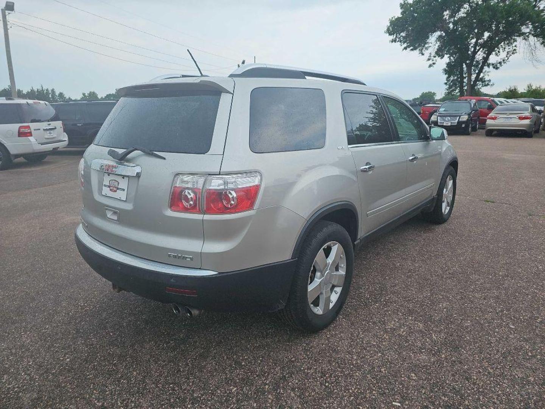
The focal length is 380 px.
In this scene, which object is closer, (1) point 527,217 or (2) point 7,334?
(2) point 7,334

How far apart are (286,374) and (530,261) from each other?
2.94 m

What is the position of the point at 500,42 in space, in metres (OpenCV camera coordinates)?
(18.49, -13.15, 30.64)

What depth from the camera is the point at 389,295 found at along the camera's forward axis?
316cm

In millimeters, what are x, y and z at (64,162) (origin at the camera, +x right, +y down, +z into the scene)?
(-6523, -1309, 11828)

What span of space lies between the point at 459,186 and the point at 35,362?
7.32m

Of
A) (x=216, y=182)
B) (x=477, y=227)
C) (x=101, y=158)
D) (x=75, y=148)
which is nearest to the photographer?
(x=216, y=182)

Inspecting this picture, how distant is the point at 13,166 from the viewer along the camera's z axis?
1107 cm

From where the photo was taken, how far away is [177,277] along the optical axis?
2072 mm

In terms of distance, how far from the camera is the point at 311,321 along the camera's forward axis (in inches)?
99.5

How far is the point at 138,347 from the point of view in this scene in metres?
2.53

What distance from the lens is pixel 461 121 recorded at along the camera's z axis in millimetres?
17812

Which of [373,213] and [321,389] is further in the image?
[373,213]

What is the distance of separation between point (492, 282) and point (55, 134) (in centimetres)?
1160

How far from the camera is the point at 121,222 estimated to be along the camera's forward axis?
7.71 ft

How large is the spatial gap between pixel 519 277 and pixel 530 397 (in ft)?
5.51

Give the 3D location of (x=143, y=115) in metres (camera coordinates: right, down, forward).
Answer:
(-0.84, -0.58, 2.47)

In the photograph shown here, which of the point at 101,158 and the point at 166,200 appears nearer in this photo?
the point at 166,200

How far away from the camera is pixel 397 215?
376 cm

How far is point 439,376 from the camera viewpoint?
2.21 m

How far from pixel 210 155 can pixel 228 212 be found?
0.33 meters

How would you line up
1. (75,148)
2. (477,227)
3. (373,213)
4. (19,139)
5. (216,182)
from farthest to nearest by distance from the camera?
(75,148)
(19,139)
(477,227)
(373,213)
(216,182)

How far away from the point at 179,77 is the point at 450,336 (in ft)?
8.71
